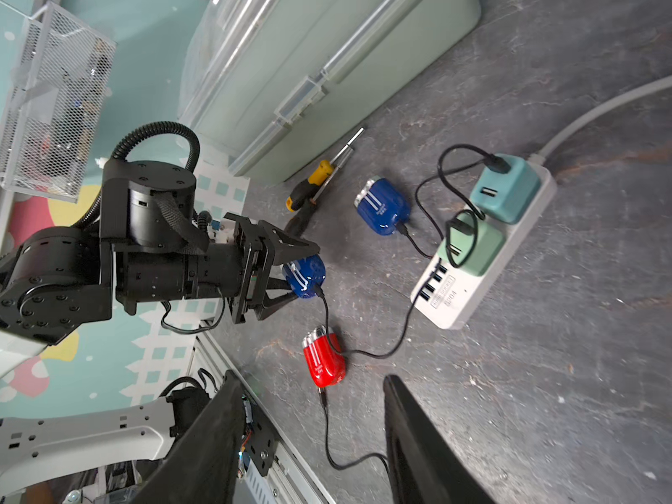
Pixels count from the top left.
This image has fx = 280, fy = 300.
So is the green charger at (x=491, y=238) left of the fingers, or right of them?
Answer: right
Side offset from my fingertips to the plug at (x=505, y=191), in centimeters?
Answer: right by 14.6 cm
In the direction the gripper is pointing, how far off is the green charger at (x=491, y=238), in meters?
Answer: about 0.143 m
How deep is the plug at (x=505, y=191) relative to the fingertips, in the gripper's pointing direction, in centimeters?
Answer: about 14.5 cm
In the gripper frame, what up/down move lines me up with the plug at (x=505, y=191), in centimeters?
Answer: up by 2.6 cm
